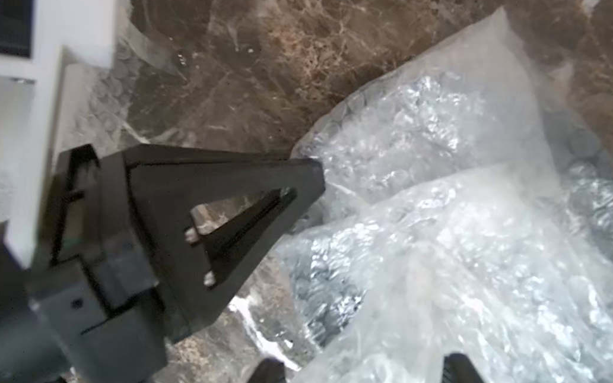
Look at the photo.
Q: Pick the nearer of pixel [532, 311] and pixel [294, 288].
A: Pixel [532, 311].
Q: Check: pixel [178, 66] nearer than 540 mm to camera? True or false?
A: True.
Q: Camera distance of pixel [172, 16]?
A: 241 mm.
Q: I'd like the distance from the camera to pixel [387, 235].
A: 175 mm.
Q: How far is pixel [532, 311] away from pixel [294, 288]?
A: 110 mm.
